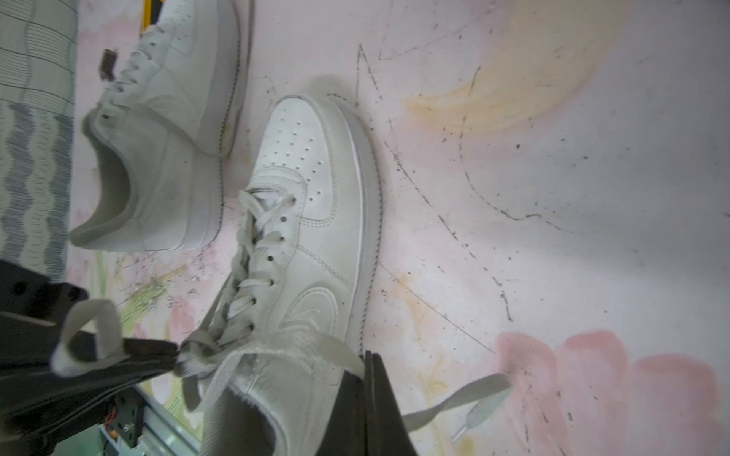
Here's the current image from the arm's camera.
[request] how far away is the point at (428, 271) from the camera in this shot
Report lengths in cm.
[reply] Around 19.5 cm.
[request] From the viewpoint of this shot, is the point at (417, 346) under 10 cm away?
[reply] No.
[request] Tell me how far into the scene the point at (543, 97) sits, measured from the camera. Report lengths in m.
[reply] Around 0.163 m.
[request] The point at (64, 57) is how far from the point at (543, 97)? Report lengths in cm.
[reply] Around 85.7 cm.
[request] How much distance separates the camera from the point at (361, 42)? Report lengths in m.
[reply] Around 0.222 m.
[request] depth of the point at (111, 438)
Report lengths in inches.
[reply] Around 15.6 in.
